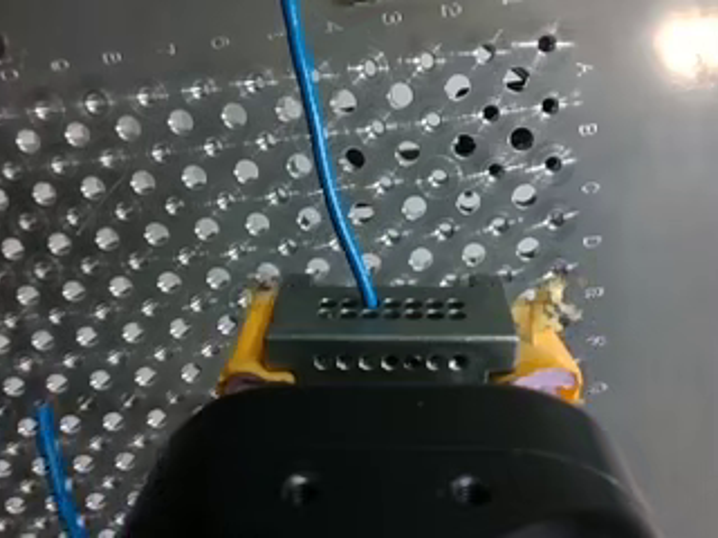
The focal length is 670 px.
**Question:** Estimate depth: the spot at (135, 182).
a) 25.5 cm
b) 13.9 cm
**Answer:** a

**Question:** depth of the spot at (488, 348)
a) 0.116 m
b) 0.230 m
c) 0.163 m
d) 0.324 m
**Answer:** a

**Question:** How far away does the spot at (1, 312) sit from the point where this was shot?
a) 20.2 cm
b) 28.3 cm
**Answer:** b

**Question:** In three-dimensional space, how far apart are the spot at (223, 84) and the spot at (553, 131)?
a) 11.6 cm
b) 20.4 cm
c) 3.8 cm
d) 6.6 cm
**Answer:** a

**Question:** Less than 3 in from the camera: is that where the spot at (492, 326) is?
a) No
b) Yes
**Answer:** a

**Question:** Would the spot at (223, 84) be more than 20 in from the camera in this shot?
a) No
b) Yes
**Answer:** a

